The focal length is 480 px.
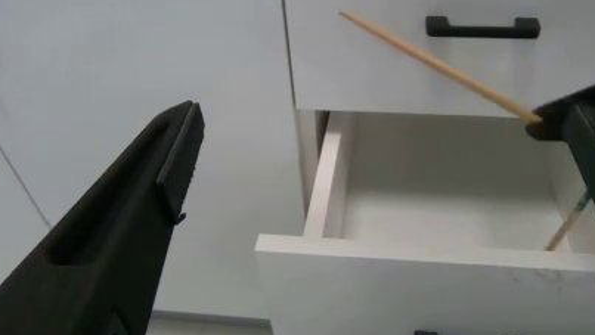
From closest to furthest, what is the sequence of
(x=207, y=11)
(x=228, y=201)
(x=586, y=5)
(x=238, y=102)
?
(x=586, y=5)
(x=207, y=11)
(x=238, y=102)
(x=228, y=201)

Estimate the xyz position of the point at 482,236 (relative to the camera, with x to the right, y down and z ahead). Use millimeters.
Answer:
(236, 89, 606)

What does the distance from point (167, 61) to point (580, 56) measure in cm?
41.8

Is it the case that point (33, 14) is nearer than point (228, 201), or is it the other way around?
point (33, 14)

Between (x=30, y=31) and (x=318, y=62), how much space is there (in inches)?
11.88

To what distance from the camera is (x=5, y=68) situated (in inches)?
22.62

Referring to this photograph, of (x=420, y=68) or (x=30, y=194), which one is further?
(x=30, y=194)

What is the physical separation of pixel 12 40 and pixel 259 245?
14.28 inches

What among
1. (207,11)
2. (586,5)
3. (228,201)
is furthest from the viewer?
(228,201)

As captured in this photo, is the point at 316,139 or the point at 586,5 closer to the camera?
the point at 586,5

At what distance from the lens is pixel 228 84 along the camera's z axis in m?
0.534

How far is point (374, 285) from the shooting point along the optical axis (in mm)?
405

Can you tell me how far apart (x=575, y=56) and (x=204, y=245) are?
526mm

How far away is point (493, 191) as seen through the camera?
0.659 meters

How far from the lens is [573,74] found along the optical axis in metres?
0.456

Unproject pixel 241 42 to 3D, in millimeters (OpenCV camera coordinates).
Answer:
(-55, -126, 498)

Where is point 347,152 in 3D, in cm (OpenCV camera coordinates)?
(6.5, -1.9, 61.9)

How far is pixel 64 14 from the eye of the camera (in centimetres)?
51.6

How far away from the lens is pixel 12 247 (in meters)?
0.791

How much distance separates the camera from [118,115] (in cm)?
58.8

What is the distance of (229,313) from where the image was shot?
2.652ft

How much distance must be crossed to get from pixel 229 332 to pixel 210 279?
0.617ft

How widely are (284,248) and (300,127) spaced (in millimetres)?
196
